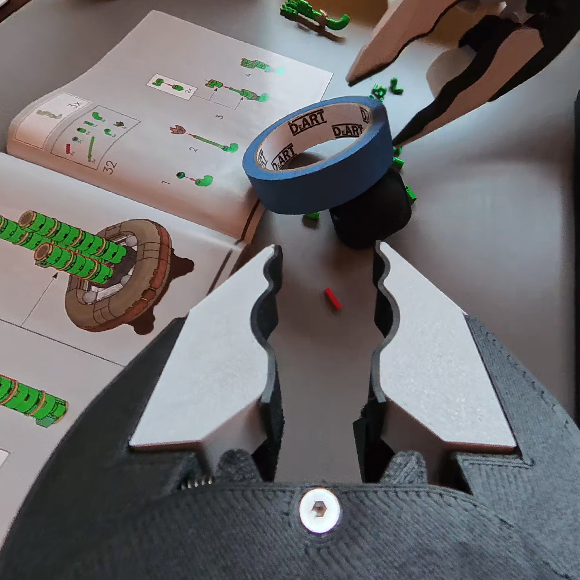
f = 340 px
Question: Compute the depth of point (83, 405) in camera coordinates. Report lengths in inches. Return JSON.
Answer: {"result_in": 7.5}

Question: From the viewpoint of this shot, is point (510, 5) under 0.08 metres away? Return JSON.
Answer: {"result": false}

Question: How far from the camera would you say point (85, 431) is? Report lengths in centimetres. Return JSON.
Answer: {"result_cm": 7.2}

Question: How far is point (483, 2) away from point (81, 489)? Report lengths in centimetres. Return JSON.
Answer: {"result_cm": 29.1}

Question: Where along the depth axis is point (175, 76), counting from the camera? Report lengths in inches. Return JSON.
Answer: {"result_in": 11.2}

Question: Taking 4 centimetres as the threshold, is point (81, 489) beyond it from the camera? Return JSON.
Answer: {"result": true}

